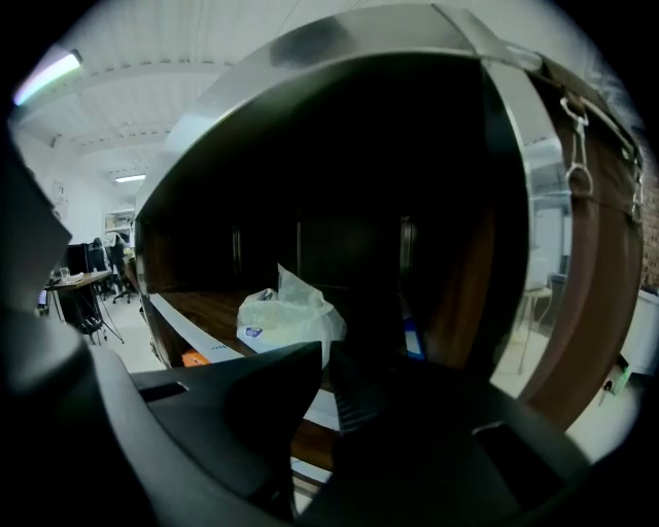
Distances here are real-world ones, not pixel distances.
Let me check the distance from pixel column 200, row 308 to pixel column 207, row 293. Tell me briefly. Close to 4.8 inches.
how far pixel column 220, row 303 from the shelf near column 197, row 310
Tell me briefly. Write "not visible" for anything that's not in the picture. roughly 2.4 inches
